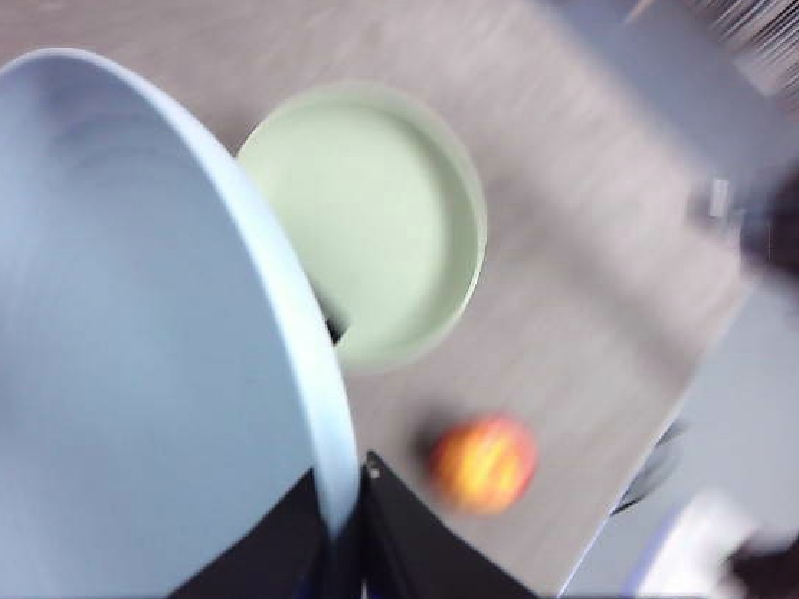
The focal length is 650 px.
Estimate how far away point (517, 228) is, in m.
0.651
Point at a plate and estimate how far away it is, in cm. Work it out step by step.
Pixel: (372, 186)
Endpoints: (318, 88), (443, 334)
Apparent span = sqrt((443 - 318)^2 + (334 - 88)^2) = 276 px
Actual span: about 18.5 cm
Distance = focal length * actual span / apparent span = 650 * 18.5 / 276 = 43.6 cm
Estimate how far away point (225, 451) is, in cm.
15.7
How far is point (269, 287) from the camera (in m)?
0.107
